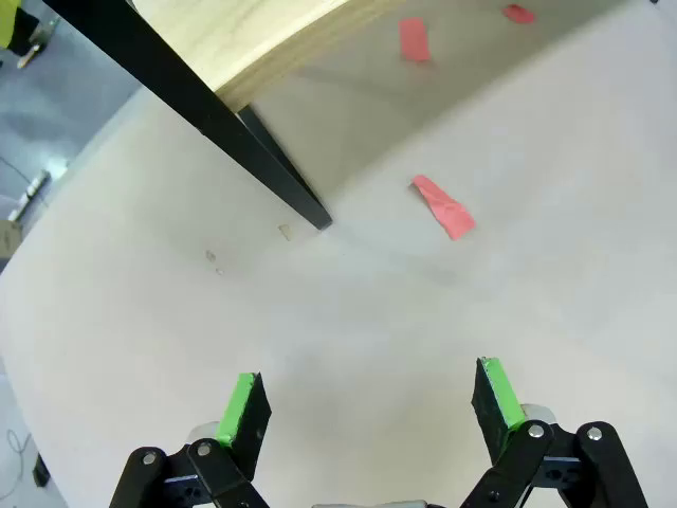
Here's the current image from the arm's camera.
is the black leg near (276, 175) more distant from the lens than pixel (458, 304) Nope
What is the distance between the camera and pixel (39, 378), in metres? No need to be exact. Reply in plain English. The distance between the lens and pixel (39, 378) is 0.29 metres.
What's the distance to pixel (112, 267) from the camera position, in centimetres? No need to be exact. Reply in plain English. The camera sees pixel (112, 267) at a depth of 29 centimetres.
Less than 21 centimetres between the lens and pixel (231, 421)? Yep
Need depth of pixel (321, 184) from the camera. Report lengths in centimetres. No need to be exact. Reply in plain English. From the viewpoint of this photo, pixel (321, 184) is 26 centimetres away.
